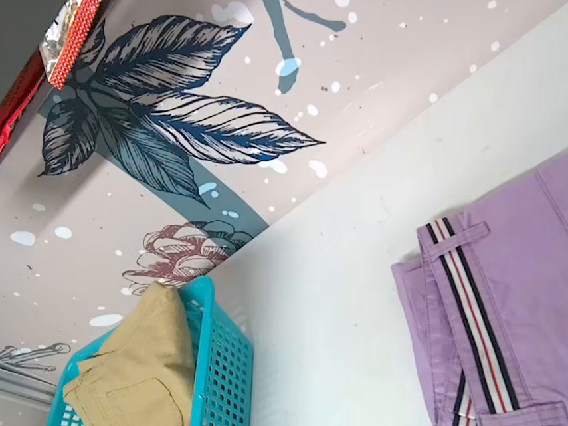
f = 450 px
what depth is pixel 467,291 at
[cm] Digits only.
38.5
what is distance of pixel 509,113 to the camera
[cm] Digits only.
47.9
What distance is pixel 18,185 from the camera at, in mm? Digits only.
655
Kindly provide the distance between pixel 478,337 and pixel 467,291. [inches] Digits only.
1.6
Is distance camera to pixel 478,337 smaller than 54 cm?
Yep
